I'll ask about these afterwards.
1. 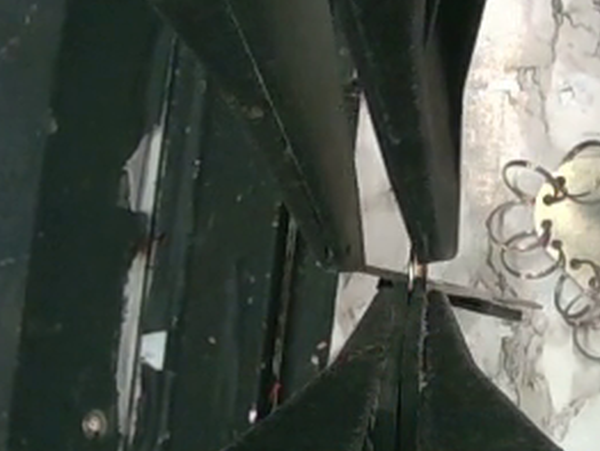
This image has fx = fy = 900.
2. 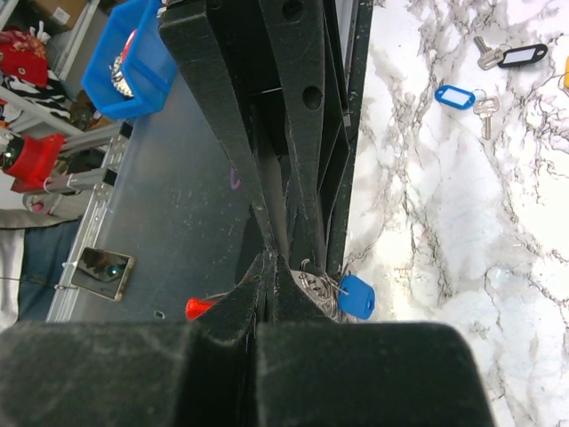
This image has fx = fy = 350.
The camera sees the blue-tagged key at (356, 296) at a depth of 15.0 inches.
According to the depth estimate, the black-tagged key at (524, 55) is 14.6 inches from the camera.
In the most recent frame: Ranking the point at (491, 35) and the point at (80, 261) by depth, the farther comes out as the point at (80, 261).
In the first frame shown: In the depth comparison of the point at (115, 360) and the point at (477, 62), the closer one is the point at (477, 62).
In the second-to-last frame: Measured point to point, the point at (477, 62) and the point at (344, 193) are 8.8 inches apart.
